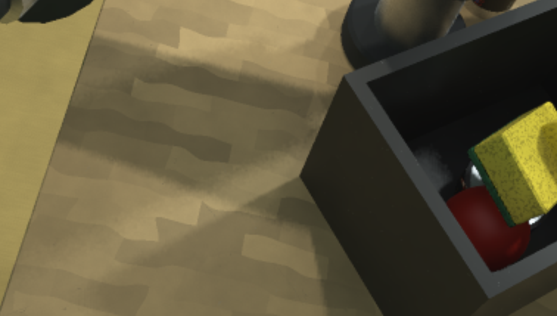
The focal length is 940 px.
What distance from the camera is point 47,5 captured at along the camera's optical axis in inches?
31.05

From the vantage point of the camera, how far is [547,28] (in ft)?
2.721

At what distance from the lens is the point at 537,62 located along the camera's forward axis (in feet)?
2.948

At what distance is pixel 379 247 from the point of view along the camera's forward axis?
2.536 feet

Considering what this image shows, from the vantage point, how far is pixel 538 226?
0.883 m

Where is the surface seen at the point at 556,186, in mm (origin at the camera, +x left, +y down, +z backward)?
(-226, 23, -757)

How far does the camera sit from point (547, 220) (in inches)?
34.97

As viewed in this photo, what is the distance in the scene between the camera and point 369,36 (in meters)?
0.914

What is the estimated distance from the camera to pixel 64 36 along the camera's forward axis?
168.0cm

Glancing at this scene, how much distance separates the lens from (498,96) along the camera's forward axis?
3.048ft
